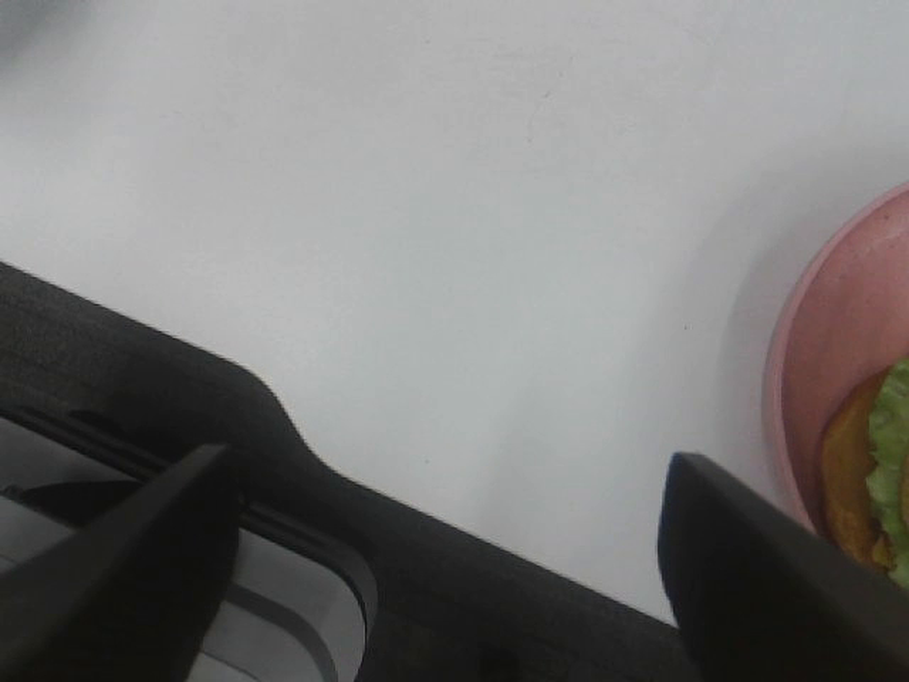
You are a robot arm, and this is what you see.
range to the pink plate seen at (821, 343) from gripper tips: 0.222 m
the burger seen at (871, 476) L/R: right
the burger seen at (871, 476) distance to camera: 0.278 m
